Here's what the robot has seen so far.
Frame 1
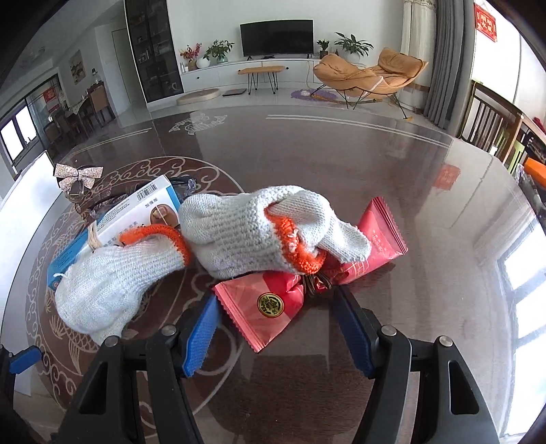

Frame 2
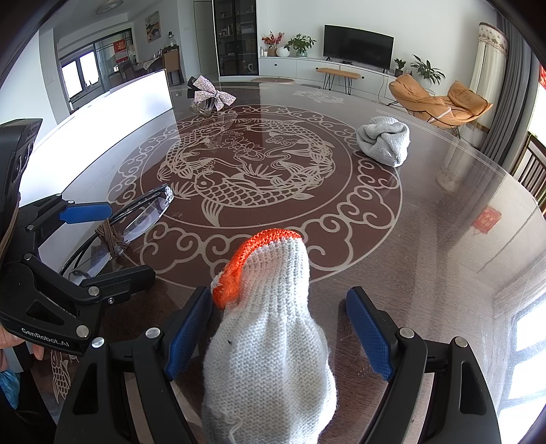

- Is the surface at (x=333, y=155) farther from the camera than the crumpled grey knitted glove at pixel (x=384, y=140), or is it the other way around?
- The surface at (x=333, y=155)
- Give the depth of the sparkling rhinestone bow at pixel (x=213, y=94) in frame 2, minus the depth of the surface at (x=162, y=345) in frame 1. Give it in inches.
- 8.5 inches
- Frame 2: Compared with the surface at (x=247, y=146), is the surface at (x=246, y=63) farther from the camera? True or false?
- True
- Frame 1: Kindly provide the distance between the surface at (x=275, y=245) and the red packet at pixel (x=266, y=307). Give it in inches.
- 1.3 inches
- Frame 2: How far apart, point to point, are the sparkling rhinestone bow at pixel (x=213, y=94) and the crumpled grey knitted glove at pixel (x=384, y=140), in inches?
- 10.6 inches
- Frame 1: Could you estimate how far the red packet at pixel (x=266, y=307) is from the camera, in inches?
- 3.8 inches
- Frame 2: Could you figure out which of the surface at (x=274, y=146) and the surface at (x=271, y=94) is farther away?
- The surface at (x=271, y=94)
